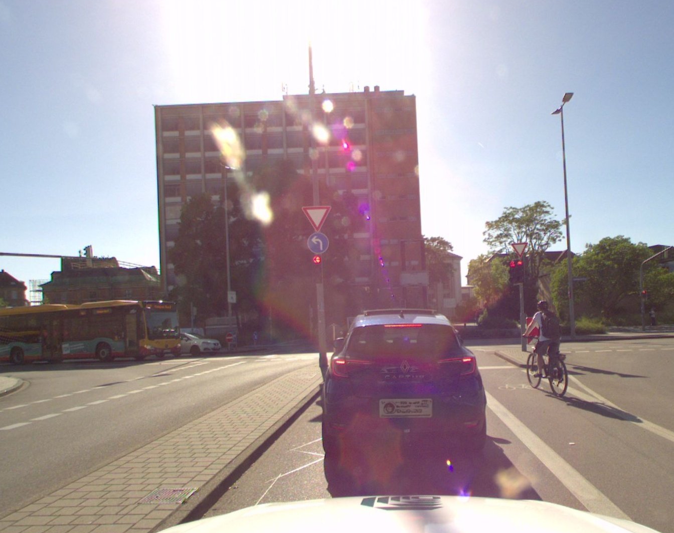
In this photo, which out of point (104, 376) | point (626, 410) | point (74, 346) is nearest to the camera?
point (626, 410)

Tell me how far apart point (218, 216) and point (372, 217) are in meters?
33.0

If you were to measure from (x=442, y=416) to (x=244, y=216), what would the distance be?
5155 cm

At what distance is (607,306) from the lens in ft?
143

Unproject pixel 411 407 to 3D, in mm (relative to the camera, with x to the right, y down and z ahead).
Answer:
(809, 1479, 5006)

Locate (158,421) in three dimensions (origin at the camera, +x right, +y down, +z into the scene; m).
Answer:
(-2.72, 2.38, 7.73)

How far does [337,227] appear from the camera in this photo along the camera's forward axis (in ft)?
181

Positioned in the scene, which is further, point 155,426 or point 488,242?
point 488,242

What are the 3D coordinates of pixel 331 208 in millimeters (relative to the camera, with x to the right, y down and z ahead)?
(-93, -1647, 14428)

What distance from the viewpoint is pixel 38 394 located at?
43.0ft

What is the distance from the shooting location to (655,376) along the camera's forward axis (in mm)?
9983

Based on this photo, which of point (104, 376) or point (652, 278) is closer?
point (104, 376)

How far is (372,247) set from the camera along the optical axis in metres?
80.2

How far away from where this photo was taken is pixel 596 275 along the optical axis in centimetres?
3974

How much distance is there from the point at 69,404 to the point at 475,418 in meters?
9.07

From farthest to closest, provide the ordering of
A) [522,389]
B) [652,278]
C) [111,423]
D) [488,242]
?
1. [488,242]
2. [652,278]
3. [522,389]
4. [111,423]

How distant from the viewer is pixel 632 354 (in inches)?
559

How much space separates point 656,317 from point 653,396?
1467 inches

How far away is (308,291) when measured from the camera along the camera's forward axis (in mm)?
52415

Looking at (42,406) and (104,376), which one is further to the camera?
(104,376)

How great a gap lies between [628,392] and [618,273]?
35331mm

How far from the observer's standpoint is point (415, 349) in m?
4.91

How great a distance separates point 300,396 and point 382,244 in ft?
237
